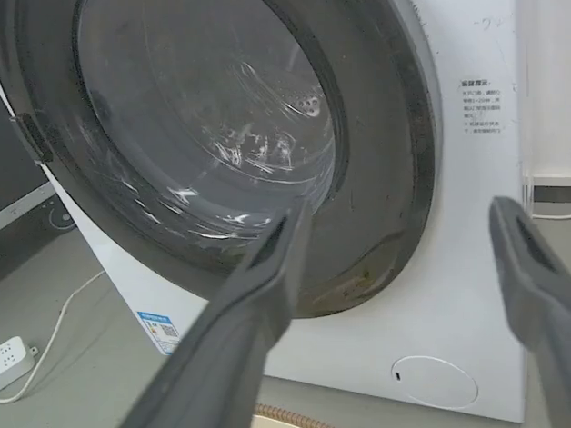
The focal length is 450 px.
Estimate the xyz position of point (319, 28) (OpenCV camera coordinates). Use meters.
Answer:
(0.024, -0.134, 0.318)

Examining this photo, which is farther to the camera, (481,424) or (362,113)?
(481,424)

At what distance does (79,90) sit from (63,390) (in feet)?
2.026

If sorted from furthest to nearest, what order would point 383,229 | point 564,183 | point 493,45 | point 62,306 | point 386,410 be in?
1. point 62,306
2. point 564,183
3. point 386,410
4. point 383,229
5. point 493,45

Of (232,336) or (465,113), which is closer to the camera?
(232,336)

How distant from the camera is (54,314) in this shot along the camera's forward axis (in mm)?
1138

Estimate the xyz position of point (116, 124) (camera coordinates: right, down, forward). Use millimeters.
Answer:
(-192, -107, 569)

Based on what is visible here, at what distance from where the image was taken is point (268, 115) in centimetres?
47.8

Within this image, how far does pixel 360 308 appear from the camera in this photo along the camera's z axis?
0.536m

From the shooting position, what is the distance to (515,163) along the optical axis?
0.334 metres

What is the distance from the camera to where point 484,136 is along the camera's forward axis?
0.334 m

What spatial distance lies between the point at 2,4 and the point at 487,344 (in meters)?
0.607

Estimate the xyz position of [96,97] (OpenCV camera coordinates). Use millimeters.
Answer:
(-209, -133, 553)

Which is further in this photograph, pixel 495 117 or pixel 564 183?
pixel 564 183

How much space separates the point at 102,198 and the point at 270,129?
232 mm

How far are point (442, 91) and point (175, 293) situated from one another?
0.512 m

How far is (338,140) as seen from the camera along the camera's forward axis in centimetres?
37.4

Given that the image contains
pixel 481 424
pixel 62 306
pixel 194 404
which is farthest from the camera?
pixel 62 306

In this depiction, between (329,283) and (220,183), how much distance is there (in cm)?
20.3

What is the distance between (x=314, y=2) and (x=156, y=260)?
39.8 cm

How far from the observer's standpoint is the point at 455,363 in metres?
0.521

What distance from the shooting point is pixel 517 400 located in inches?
20.28

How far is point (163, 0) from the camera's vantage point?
0.447 metres
